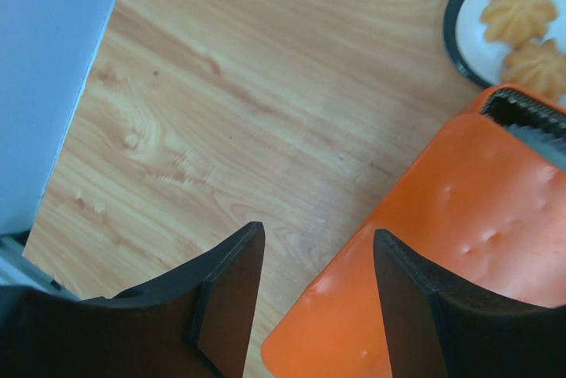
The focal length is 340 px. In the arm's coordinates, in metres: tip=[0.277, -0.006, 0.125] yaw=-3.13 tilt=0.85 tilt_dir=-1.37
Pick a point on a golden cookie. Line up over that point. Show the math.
Golden cookie: at (541, 68)
Where the gripper would land: (348, 211)
Offset right in the picture ≈ 0.120 m
Offset up in the picture ≈ 0.094 m
Picture right, in the arm's axes = (cos(yaw), sin(yaw)) = (cos(-3.13), sin(-3.13)) = (-1.000, -0.012)
Picture up, in the arm's axes = (-sin(yaw), cos(yaw)) = (0.012, -1.000)
Move = offset right * picture right + offset up * picture up = 0.120 * (-1.000, -0.012) + 0.094 * (0.012, -1.000) = (-0.119, -0.095) m
New position = tip + move = (0.277, -0.006) + (-0.119, -0.095) = (0.158, -0.101) m
Length of the move = sqrt((-0.119)^2 + (-0.095)^2) = 0.152 m
Lined up before the move (within 0.02 m)? 0.152 >= 0.02, so no
